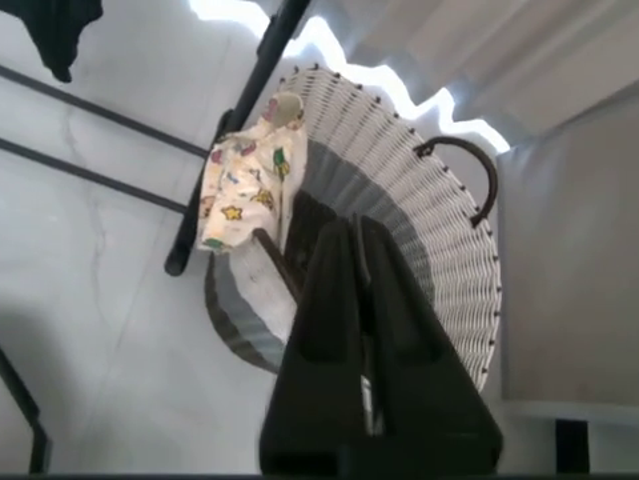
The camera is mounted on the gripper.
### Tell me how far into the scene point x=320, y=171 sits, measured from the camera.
0.796 meters

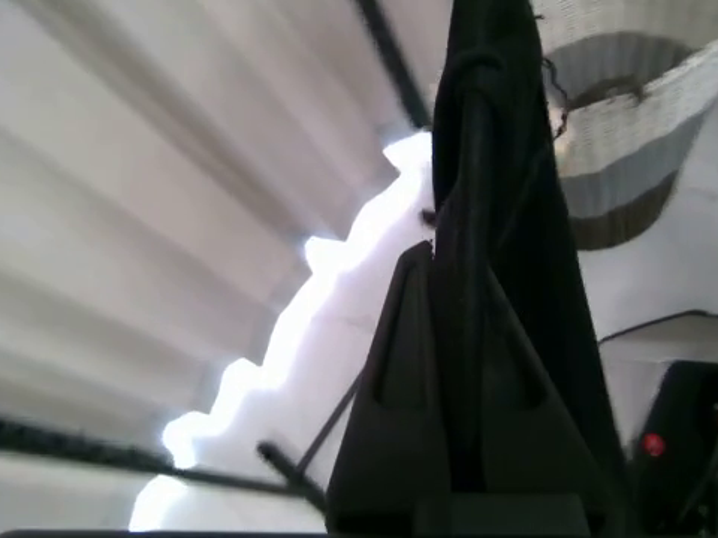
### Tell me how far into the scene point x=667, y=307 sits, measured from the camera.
0.961 meters

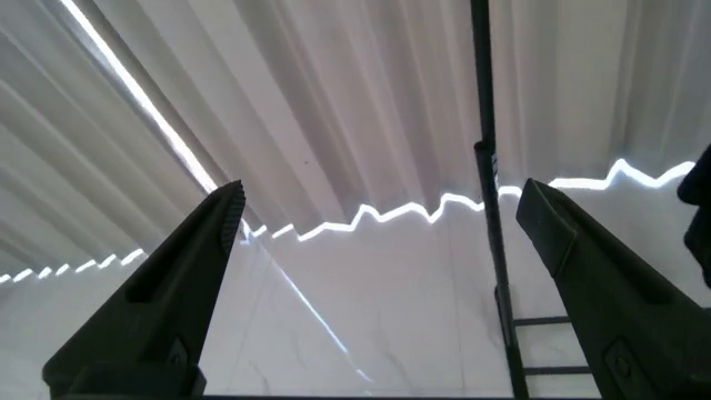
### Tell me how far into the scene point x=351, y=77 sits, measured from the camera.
1.090 meters

